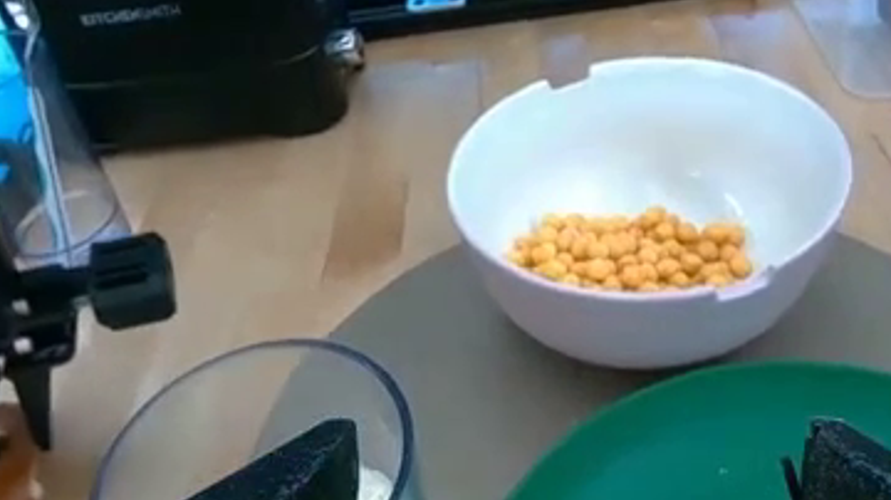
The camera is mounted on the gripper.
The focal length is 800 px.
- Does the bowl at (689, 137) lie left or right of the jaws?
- Right
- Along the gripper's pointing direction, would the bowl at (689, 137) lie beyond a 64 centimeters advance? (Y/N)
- N
